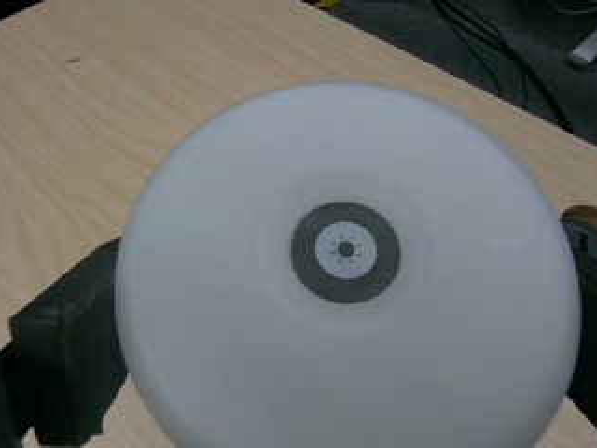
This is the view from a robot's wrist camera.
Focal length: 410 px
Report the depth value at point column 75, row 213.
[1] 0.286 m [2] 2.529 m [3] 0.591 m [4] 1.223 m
1
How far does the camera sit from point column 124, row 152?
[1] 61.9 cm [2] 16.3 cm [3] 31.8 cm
3
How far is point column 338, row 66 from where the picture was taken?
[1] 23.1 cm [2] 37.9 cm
2
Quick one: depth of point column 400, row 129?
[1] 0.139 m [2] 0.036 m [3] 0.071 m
3
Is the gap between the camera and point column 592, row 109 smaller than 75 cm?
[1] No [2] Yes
1
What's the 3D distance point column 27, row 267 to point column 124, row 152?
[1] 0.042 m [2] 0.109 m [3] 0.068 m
2
